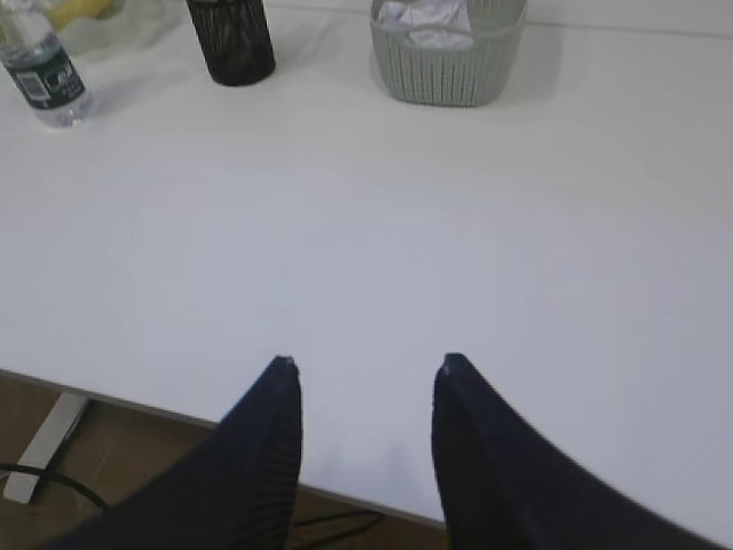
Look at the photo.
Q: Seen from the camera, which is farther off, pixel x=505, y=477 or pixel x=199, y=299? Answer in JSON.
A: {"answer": "pixel x=199, y=299"}
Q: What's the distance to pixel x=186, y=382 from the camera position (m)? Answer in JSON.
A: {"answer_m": 0.412}
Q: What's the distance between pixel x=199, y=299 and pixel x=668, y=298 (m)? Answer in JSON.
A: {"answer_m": 0.364}
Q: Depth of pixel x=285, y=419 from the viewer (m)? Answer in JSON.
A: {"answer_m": 0.099}
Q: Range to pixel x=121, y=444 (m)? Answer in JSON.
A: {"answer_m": 1.090}
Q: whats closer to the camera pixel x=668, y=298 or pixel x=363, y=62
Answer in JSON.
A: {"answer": "pixel x=668, y=298"}
